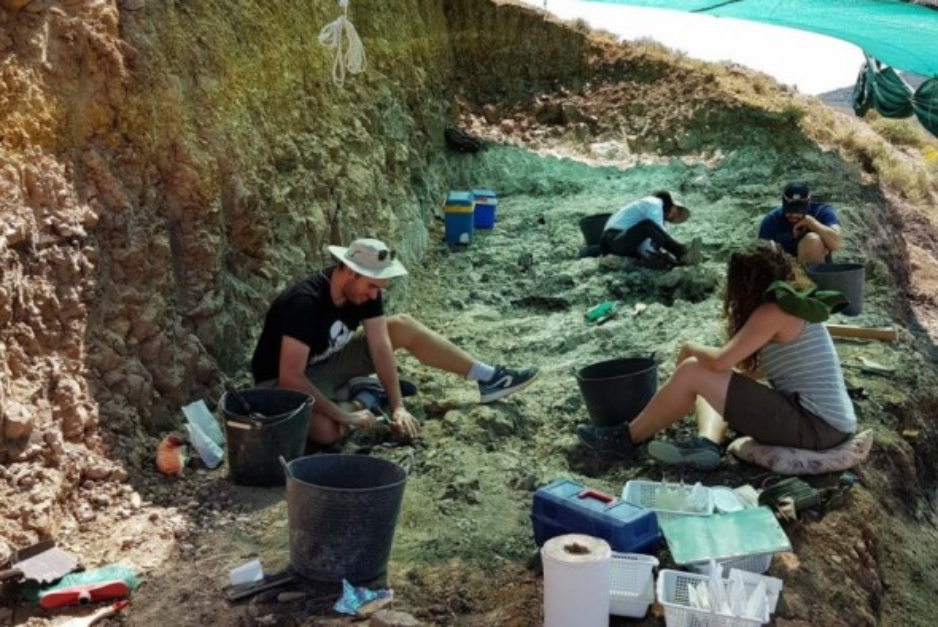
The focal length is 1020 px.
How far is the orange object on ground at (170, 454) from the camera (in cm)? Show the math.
Opposite edges: (170, 433), (170, 475)
Physical size ≈ 19.4 cm
Size in pixels = 475 - 433 = 42 px
Depth = focal length * physical size / size in pixels = 1020 * 19.4 / 42 = 471.1 cm
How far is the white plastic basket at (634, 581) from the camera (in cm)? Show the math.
Opposite edges: (634, 553), (634, 618)
Physical size ≈ 23.2 cm
Size in pixels = 618 - 553 = 65 px
Depth = focal length * physical size / size in pixels = 1020 * 23.2 / 65 = 364.1 cm
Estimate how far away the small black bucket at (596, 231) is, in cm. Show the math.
Opposite edges: (595, 213), (595, 245)
Physical size ≈ 28.7 cm
Size in pixels = 245 - 213 = 32 px
Depth = focal length * physical size / size in pixels = 1020 * 28.7 / 32 = 914.8 cm
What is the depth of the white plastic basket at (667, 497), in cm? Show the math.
Opposite edges: (621, 494), (712, 500)
Physical size ≈ 39.4 cm
Size in pixels = sqrt((712 - 621)^2 + (500 - 494)^2) = 91 px
Depth = focal length * physical size / size in pixels = 1020 * 39.4 / 91 = 441.6 cm
